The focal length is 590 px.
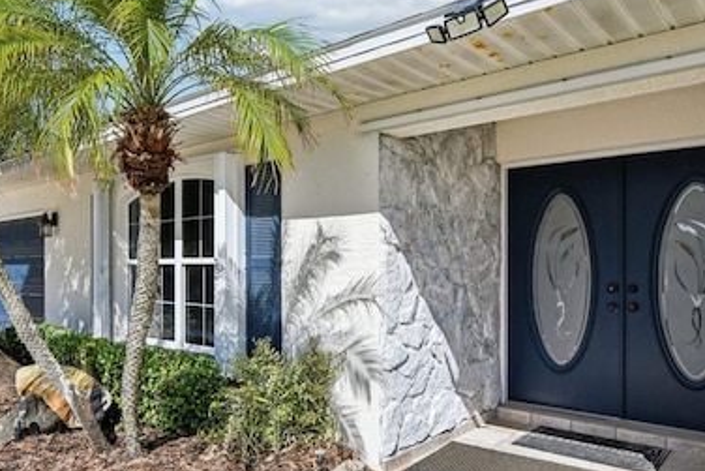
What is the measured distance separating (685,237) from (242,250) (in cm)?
446

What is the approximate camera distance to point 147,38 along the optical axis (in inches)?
160

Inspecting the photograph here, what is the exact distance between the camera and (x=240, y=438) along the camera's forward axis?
487 cm

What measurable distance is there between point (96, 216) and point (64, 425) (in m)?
3.63

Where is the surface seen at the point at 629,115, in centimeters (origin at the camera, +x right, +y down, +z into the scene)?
(264, -113, 592)

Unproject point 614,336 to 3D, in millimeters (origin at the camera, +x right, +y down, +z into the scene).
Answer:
(2679, 1060, 6154)

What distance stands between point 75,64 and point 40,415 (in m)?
3.30

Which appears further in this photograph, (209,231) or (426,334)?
(209,231)

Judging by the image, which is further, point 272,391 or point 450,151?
point 450,151

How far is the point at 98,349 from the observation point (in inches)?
280

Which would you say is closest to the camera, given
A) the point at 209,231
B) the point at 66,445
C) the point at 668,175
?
the point at 66,445

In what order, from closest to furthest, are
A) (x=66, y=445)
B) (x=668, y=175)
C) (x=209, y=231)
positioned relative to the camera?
(x=66, y=445) → (x=668, y=175) → (x=209, y=231)

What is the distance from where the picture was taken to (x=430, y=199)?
5.83 m

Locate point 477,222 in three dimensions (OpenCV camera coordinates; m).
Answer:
(1.35, -0.13, 6.53)

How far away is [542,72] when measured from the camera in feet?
14.5

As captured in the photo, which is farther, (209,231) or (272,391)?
(209,231)

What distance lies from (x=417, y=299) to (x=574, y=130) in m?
2.43

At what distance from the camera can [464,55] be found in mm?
4277

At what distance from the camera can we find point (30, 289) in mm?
10354

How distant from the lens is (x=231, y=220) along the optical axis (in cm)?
644

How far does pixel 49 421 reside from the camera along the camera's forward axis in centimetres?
540

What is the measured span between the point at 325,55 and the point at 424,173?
5.86 ft

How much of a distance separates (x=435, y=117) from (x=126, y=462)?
380 cm
